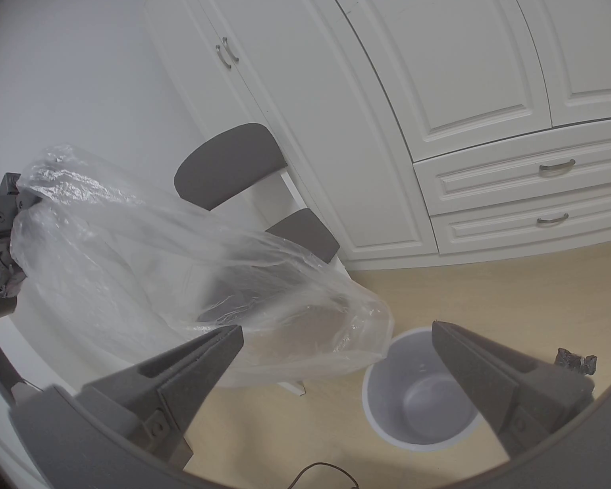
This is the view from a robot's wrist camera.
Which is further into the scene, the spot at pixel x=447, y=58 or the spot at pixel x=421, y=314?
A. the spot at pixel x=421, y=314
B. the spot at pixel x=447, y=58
A
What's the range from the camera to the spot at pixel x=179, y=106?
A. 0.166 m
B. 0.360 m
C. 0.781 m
C
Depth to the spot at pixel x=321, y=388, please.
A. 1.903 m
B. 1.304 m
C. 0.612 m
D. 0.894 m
C
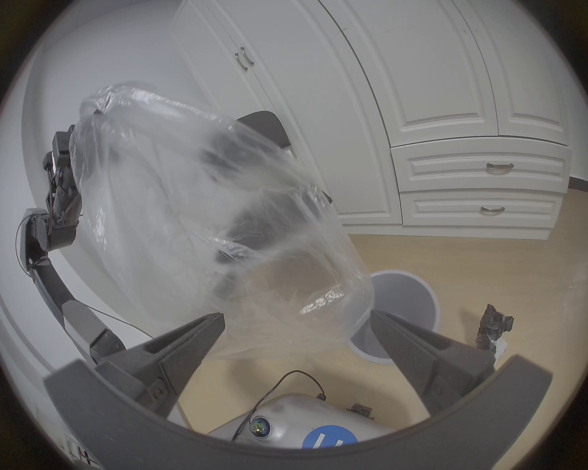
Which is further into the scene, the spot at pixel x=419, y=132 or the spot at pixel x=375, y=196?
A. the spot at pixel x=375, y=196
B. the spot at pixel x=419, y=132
A
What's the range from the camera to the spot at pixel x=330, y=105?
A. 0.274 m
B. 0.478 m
B
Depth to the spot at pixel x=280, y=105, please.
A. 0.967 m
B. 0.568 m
B
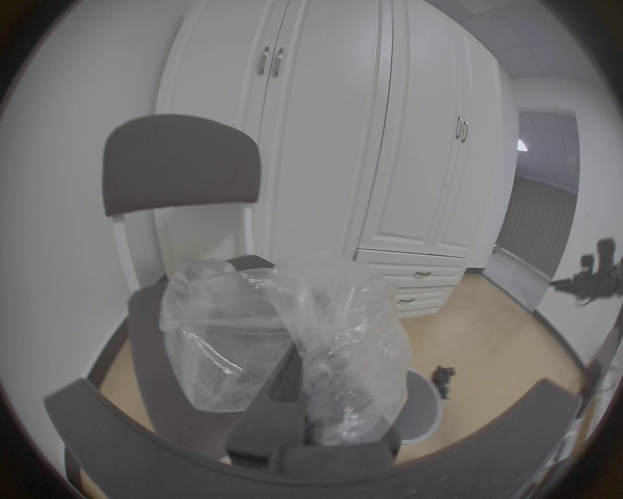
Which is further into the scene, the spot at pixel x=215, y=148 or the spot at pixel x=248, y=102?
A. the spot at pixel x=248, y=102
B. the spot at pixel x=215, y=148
A
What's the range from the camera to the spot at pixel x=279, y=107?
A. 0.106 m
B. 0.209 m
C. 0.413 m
C
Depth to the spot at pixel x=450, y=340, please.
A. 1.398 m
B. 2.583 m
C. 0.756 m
C
